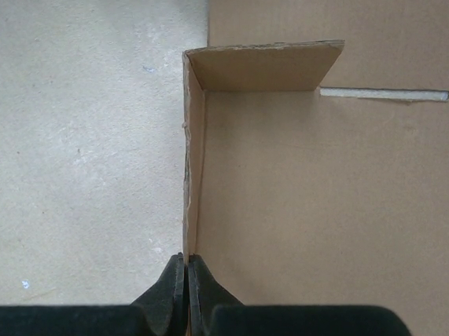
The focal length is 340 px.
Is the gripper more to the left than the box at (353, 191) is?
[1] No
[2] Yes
2
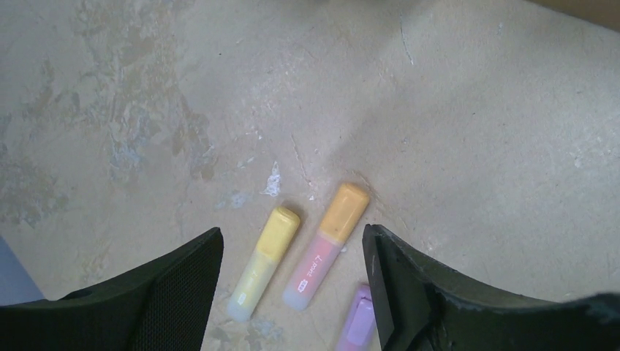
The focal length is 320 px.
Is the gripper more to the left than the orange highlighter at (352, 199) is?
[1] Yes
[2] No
1
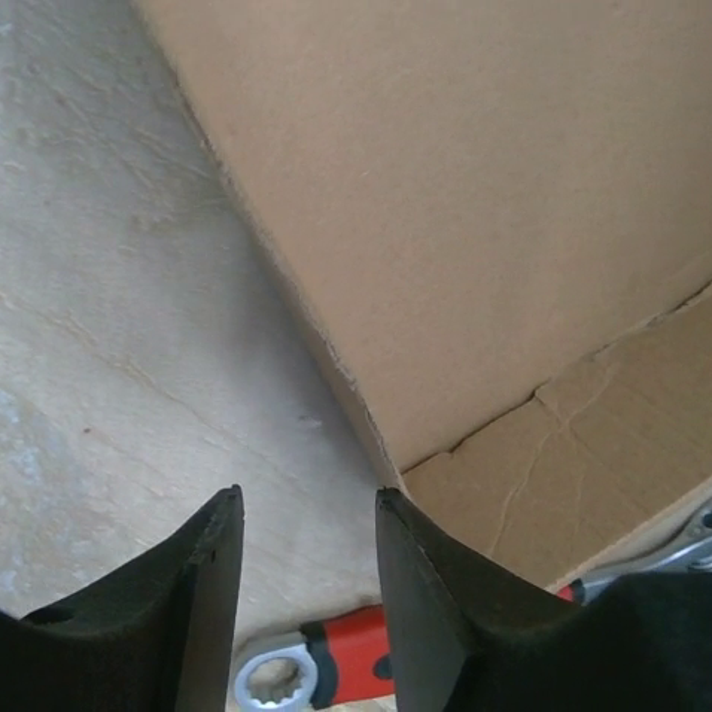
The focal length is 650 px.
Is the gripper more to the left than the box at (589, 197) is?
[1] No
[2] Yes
2
